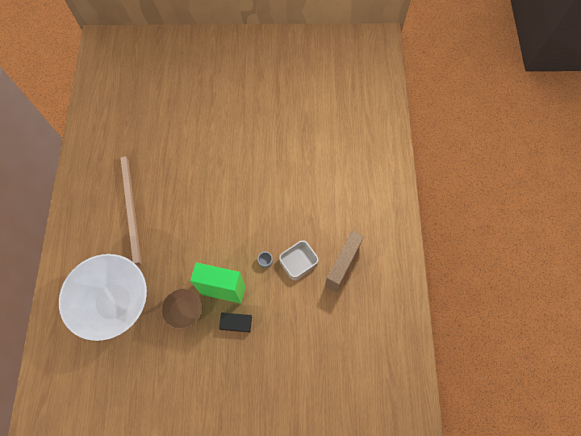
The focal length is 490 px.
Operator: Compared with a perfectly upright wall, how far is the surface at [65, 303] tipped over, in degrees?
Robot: around 29 deg
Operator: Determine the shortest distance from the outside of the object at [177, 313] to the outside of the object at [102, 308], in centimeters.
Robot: around 3.7 centimetres
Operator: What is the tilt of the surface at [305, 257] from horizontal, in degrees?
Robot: around 0 deg
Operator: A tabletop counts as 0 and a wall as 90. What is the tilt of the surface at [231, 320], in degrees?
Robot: around 0 deg
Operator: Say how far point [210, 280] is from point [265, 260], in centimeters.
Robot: around 16.9 centimetres
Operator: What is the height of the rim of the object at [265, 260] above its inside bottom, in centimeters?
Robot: around 2.0 centimetres
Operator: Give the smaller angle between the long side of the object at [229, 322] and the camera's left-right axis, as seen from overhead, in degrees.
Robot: around 5 deg
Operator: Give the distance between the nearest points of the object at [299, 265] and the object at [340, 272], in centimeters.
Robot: around 3.4 centimetres
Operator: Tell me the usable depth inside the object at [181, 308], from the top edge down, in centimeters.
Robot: around 2.2 centimetres
